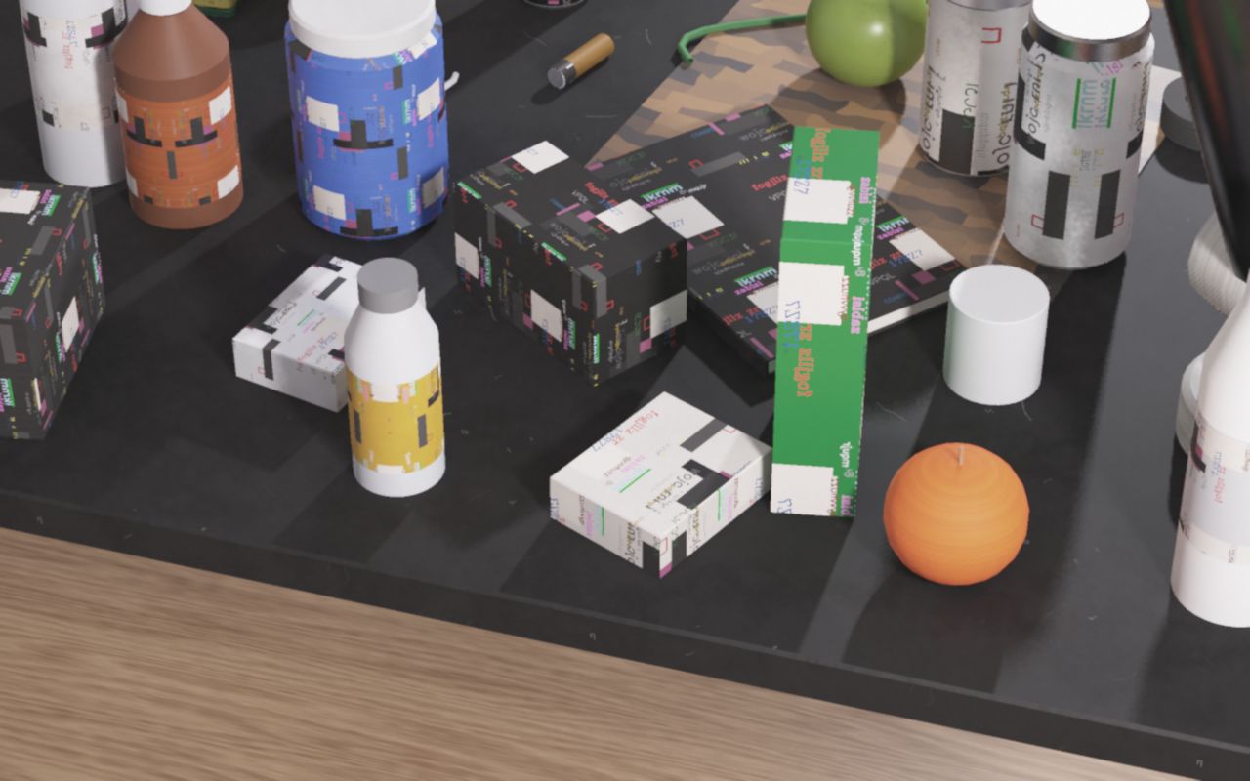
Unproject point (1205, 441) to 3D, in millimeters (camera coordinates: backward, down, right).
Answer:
(-1422, 24, 275)

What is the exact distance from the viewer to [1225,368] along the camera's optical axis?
1395 millimetres

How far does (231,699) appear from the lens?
2351mm

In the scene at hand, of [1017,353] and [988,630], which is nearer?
[988,630]

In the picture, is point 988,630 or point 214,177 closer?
point 988,630

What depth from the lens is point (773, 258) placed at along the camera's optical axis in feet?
5.548

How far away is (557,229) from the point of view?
161.7 centimetres

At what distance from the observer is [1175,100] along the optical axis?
5.915 ft

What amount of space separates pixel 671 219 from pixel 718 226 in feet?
0.090

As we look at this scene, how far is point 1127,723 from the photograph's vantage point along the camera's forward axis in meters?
1.422

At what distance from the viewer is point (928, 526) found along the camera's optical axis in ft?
4.784

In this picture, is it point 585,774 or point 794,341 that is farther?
point 585,774

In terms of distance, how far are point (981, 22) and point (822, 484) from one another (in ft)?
1.073

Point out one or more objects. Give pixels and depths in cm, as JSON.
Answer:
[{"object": "bottle", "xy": [394, 383], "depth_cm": 150.5}]

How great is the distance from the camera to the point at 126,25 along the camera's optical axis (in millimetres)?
1699

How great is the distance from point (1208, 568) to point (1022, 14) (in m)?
0.392

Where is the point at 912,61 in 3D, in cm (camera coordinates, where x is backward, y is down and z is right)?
(-182.5, -20.0, 17.5)

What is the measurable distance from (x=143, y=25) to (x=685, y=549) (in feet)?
1.457
